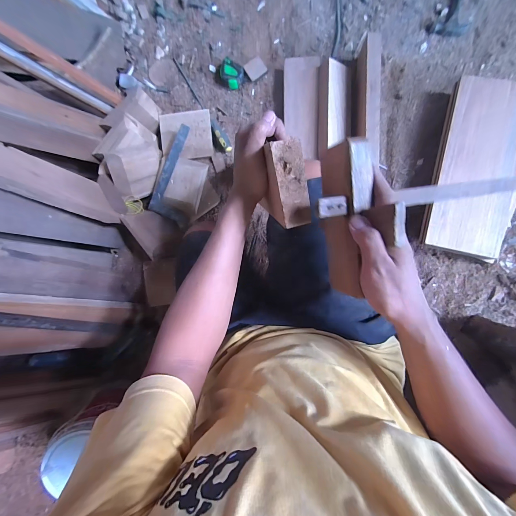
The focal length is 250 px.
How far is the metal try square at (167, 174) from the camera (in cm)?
70.5
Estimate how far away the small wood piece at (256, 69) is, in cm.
72.6
